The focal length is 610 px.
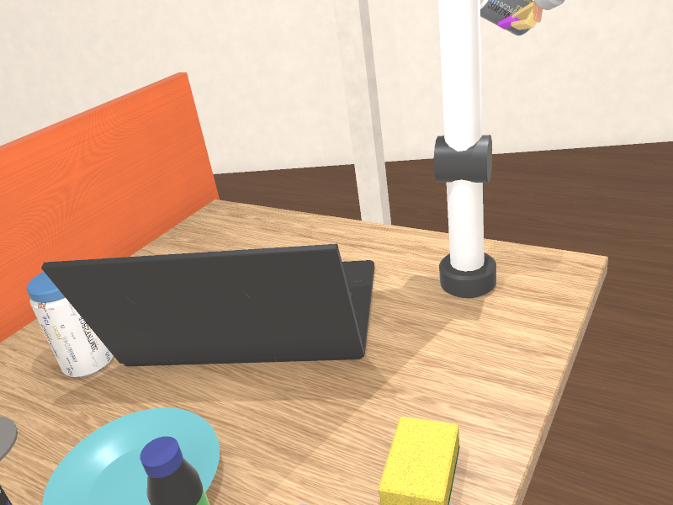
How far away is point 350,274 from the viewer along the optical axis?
0.881 meters

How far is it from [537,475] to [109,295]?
1268mm

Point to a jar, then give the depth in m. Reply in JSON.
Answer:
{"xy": [66, 330], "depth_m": 0.738}

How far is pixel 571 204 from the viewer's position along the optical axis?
8.963 ft

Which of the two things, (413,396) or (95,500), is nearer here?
(95,500)

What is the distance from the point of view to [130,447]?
656 millimetres

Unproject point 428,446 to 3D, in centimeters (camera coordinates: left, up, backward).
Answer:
(-8.6, -18.0, -56.7)

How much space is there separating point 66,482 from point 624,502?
51.90 inches

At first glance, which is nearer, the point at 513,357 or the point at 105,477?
the point at 105,477

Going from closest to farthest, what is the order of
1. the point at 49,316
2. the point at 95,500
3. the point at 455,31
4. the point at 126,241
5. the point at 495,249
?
the point at 95,500
the point at 455,31
the point at 49,316
the point at 495,249
the point at 126,241

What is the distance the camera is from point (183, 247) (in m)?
1.056

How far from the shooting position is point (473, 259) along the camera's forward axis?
79.7 cm

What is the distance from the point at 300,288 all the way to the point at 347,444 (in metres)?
0.167

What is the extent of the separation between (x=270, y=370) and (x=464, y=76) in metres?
0.411

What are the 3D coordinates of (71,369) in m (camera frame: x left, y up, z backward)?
(0.334, -0.148, -0.768)

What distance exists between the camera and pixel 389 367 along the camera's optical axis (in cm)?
71.7

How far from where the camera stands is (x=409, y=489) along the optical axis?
0.530m

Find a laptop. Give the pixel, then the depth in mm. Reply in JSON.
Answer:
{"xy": [223, 305], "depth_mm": 668}

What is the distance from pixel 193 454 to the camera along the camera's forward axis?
630 millimetres
